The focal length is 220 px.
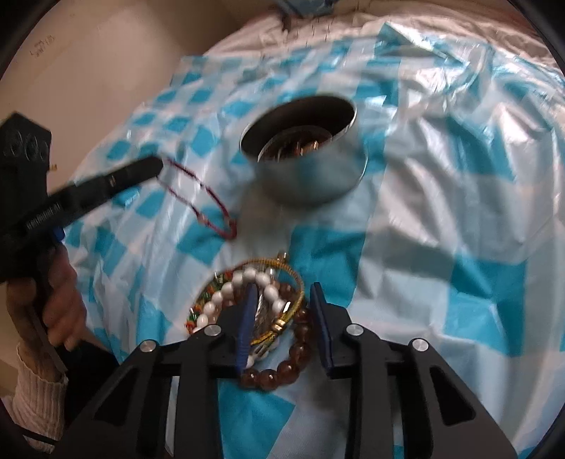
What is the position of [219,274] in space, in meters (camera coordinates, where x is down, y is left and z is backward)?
(0.028, 0.049, -0.157)

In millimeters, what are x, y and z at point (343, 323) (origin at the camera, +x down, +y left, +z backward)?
(37, -26, -86)

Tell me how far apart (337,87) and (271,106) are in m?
0.095

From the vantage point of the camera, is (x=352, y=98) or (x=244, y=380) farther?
(x=352, y=98)

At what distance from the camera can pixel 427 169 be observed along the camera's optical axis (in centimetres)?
11.9

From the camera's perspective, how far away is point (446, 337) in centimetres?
6.9

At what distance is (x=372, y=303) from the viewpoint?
10.9 cm

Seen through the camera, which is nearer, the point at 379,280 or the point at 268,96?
the point at 379,280

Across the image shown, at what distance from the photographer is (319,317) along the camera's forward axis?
92 mm

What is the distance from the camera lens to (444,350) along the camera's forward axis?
0.067 metres

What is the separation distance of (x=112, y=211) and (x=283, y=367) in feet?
1.385

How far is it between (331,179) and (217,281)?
0.110 m

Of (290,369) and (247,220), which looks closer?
(290,369)

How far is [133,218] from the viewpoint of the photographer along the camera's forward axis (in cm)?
29.9

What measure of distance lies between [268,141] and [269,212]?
69mm

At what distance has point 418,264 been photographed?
10.4 centimetres

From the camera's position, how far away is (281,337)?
115 millimetres
